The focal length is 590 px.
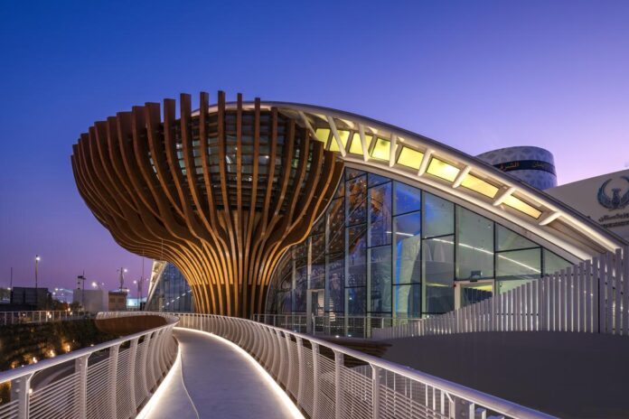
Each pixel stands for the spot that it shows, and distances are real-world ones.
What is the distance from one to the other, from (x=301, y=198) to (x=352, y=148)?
158 inches

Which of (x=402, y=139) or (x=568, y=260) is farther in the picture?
(x=402, y=139)

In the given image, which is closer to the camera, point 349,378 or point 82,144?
point 349,378

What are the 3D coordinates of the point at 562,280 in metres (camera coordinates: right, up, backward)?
(6.10, -1.75, -14.44)

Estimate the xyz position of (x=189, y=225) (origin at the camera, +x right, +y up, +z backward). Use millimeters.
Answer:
(-6642, -839, -31141)

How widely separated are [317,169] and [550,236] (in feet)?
40.2

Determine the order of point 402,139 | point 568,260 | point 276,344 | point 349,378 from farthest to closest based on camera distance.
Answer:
point 402,139
point 568,260
point 276,344
point 349,378

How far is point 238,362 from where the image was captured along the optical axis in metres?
15.9

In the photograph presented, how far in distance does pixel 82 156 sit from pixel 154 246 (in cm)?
844

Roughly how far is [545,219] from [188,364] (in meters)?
14.4

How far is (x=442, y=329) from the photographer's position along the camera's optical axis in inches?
786

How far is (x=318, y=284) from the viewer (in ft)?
107

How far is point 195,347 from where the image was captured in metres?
21.2

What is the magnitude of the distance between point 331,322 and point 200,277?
12851 mm

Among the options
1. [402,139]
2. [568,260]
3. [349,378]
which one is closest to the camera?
[349,378]

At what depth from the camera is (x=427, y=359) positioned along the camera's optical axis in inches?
805

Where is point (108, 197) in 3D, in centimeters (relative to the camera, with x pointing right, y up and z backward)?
(-1205, 72, -3441)

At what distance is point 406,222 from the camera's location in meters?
27.1

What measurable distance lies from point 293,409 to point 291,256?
2705 cm

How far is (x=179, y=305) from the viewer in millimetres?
60406

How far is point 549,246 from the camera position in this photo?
72.8 feet

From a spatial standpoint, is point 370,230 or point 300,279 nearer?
point 370,230

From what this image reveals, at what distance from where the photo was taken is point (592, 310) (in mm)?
13180
